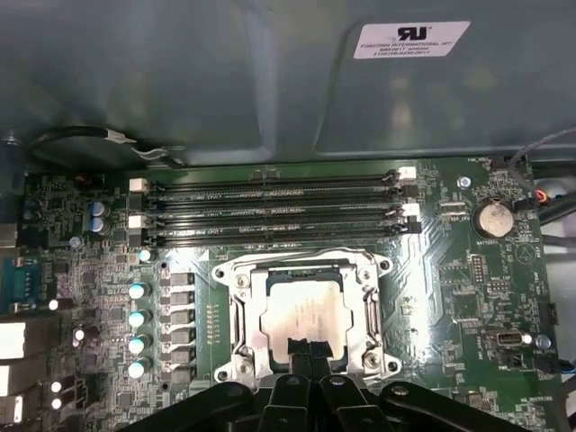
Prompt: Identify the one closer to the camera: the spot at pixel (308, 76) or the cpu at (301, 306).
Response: the spot at pixel (308, 76)

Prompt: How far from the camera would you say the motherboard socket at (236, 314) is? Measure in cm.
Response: 19.9 cm

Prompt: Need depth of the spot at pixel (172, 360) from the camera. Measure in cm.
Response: 19.3 cm

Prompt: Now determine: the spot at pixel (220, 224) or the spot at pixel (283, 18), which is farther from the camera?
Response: the spot at pixel (220, 224)

